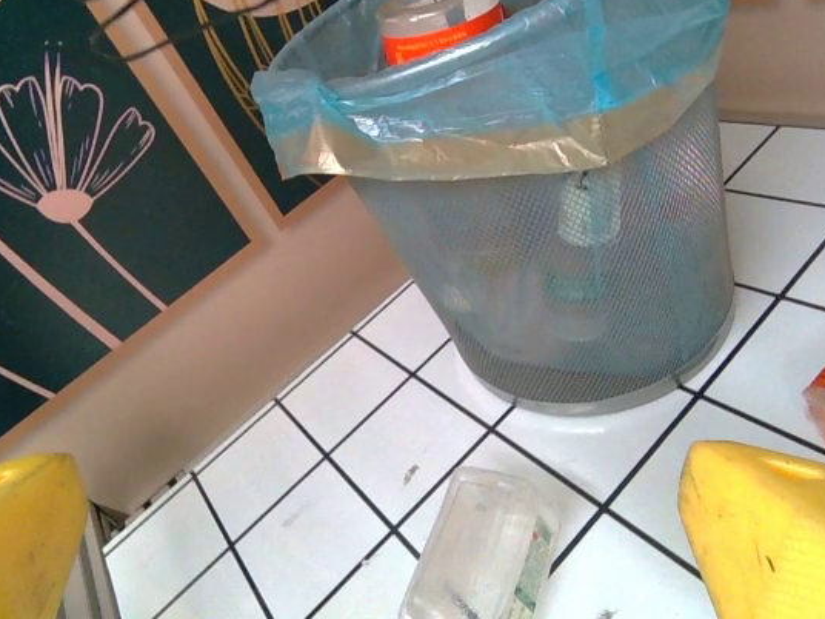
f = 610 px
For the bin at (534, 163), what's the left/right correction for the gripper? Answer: 7.3 cm to the right
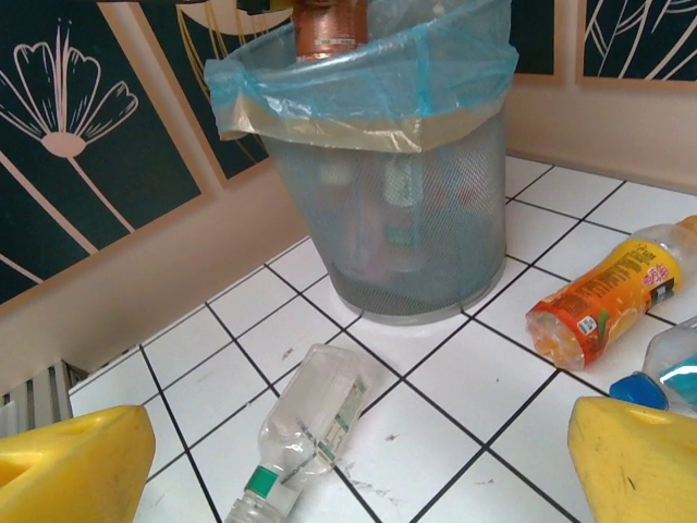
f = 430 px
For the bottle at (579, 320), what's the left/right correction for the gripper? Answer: 18.1 cm to the right
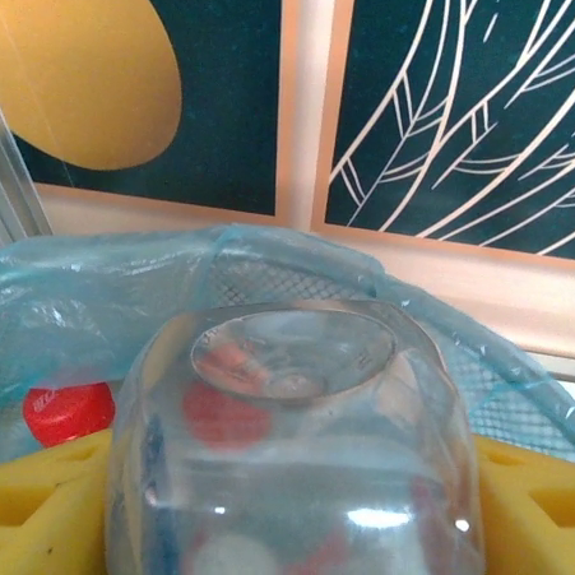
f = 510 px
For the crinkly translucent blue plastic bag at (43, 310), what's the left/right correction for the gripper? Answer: 7.8 cm to the left
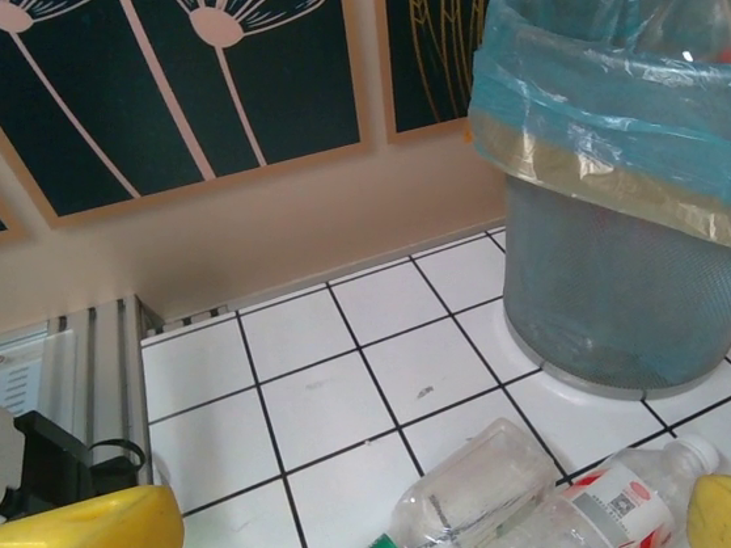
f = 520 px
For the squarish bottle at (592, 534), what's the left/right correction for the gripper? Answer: 10.2 cm to the right
